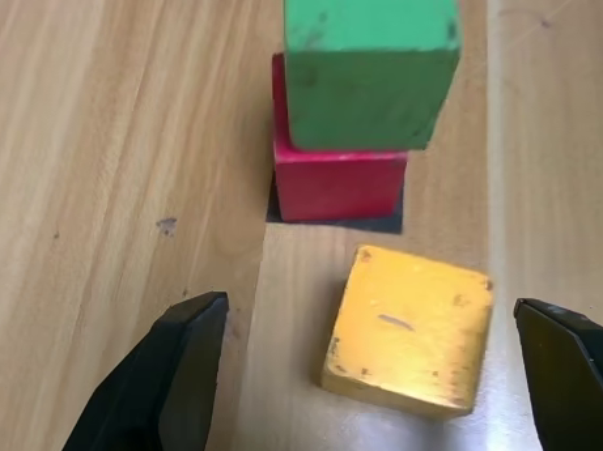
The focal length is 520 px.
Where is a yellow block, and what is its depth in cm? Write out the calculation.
Pixel: (407, 331)
Opposite edges: (337, 314), (484, 348)
Size in pixels = √((484 − 337)² + (348 − 314)²) = 151 px
Physical size ≈ 3.9 cm
Distance from the camera = focal length × physical size / size in pixels = 520 × 3.9 / 151 = 13.4 cm
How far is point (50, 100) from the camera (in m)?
0.200
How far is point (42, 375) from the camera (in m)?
0.165
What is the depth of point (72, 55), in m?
0.207
